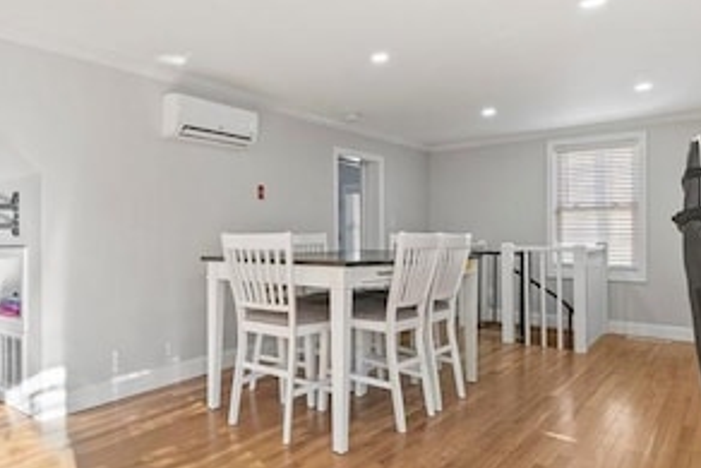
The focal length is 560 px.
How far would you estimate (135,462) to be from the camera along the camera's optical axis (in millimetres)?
2524

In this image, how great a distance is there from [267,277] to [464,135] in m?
4.55

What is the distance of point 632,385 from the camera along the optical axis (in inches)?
180

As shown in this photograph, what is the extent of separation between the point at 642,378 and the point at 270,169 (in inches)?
128

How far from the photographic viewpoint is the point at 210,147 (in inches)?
168

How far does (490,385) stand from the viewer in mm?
4351

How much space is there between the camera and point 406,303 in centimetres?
337

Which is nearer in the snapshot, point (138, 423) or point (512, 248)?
point (138, 423)

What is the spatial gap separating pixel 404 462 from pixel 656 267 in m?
4.70

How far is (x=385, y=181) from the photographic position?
6.90 meters

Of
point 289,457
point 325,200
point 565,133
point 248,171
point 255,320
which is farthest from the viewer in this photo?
point 565,133

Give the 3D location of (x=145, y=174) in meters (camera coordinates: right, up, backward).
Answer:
(-1.46, 0.42, -3.69)

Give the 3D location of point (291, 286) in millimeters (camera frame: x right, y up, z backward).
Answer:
(-352, -282, -3001)

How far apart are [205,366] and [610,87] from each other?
3.93 meters

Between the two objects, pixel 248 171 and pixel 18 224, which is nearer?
pixel 18 224

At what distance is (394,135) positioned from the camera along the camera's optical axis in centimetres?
685

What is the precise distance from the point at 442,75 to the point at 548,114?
77.5 inches

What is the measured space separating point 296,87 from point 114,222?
74.4 inches

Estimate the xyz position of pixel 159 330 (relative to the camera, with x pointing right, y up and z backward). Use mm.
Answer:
(-1387, -688, -3774)

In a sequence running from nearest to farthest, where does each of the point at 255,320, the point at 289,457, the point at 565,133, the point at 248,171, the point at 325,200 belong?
the point at 289,457 < the point at 255,320 < the point at 248,171 < the point at 325,200 < the point at 565,133

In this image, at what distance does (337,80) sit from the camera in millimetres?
4402

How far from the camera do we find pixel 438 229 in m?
7.77

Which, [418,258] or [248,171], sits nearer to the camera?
[418,258]
